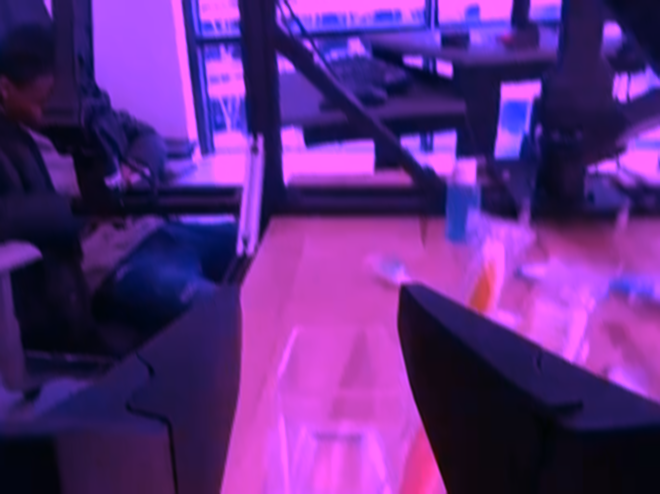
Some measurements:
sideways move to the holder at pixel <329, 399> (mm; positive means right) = +27
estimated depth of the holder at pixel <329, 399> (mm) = 377
